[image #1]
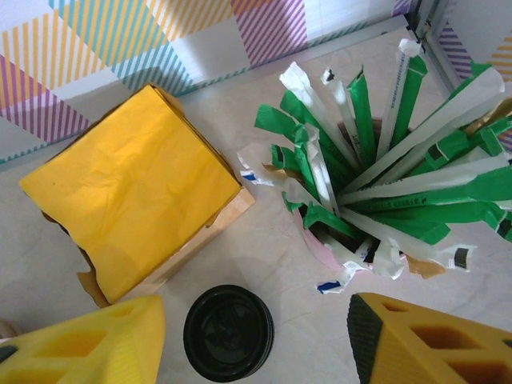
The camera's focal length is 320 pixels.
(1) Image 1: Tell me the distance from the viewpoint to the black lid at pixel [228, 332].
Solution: 328 mm.
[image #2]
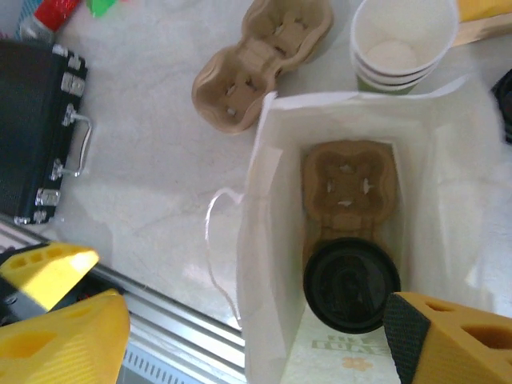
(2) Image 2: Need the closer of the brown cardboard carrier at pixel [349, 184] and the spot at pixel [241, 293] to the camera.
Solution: The spot at pixel [241, 293].
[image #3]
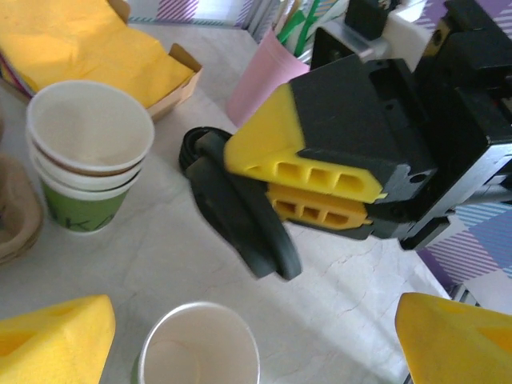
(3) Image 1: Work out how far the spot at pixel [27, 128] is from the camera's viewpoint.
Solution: 466 mm.
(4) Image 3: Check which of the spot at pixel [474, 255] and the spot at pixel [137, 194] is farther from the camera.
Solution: The spot at pixel [474, 255].
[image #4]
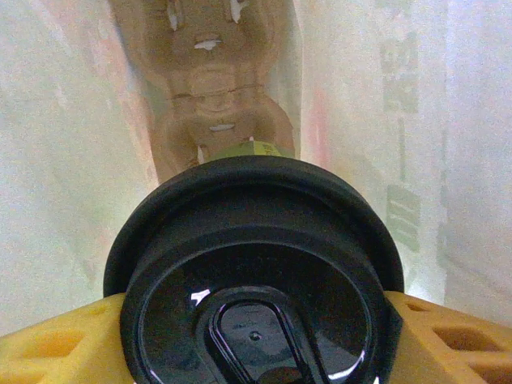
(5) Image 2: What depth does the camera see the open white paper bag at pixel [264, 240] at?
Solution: 219 mm.
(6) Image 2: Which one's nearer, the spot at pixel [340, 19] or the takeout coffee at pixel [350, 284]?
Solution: The takeout coffee at pixel [350, 284].
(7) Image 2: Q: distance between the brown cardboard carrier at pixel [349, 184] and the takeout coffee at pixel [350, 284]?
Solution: 153 mm.
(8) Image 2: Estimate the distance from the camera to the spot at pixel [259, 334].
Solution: 205 mm.
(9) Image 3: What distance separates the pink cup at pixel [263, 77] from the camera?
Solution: 462 mm.
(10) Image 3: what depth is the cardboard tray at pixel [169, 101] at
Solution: 439 mm.
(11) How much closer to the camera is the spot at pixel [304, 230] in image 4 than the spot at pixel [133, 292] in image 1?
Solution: 277 mm.
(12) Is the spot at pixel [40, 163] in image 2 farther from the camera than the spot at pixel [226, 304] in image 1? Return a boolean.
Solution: True
